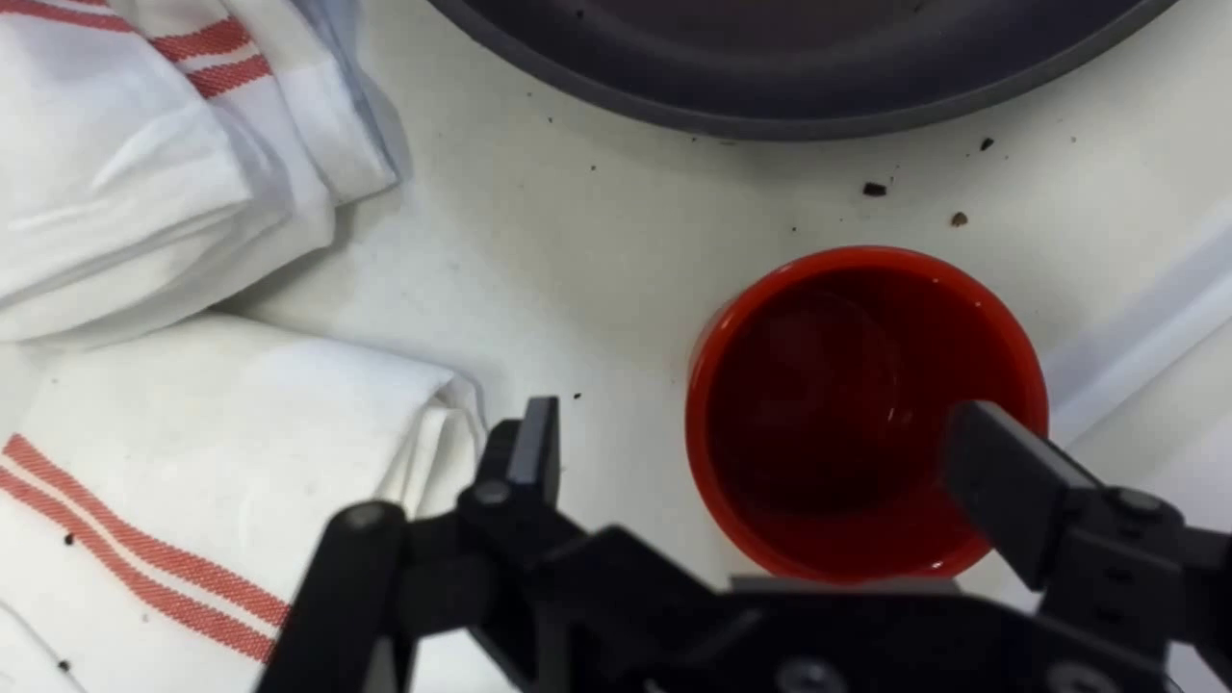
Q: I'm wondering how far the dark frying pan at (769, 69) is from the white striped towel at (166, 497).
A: About 261 mm
